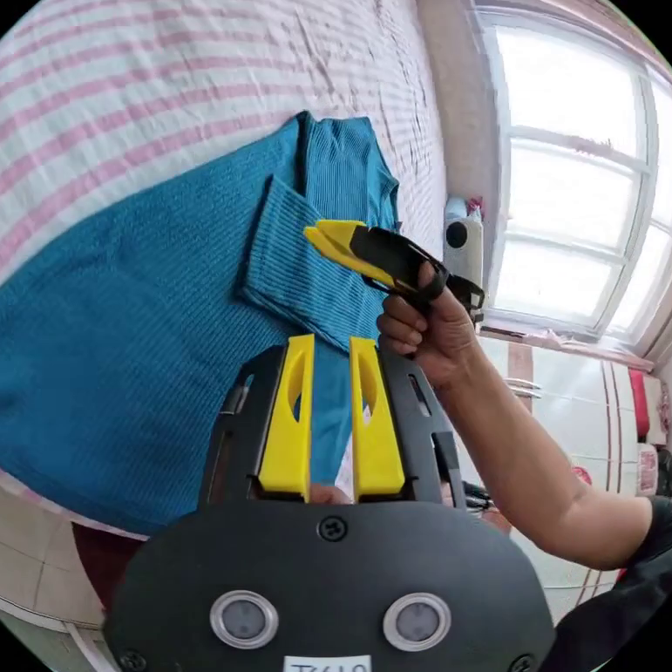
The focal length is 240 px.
Where along the depth axis is the spot at <126, 329>, counting from the camera? A rough figure will do.
Answer:
around 13 centimetres
Of the spot at <189, 240> and the spot at <390, 149>, which one is farther from the camera?
Answer:
the spot at <390, 149>
The spot at <400, 152> is how far from the camera? A rough figure will do.
Answer:
around 56 centimetres
20 centimetres: is the spot at <349, 200> farther than that from the camera? True or false?
Answer:
true
Between the spot at <390, 149> and the spot at <349, 200>, how far is it? A rough figure will do.
Answer:
around 32 centimetres
what is distance of the spot at <232, 293> to the camera
A rough figure will do.
Answer:
around 21 centimetres
